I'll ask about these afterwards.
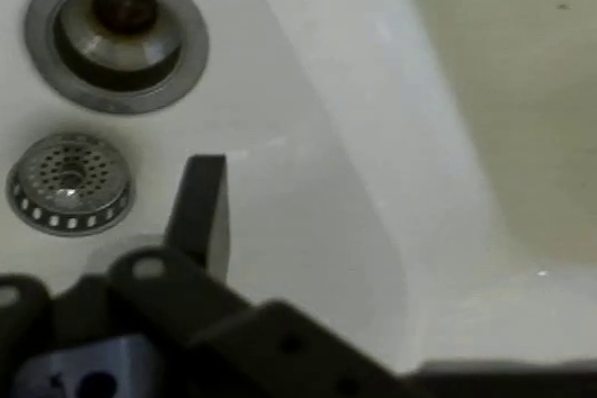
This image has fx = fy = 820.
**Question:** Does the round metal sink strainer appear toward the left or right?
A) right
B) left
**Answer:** B)

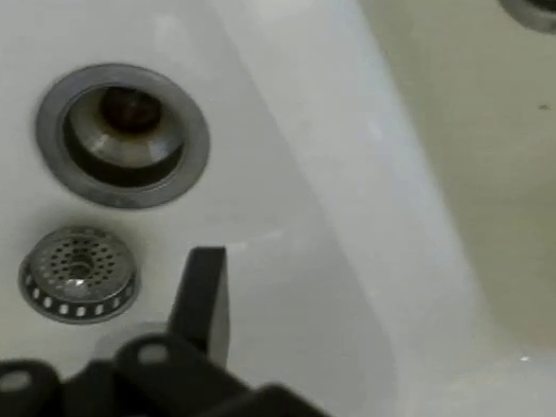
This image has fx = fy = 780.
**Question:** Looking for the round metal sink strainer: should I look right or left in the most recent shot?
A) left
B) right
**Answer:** A)

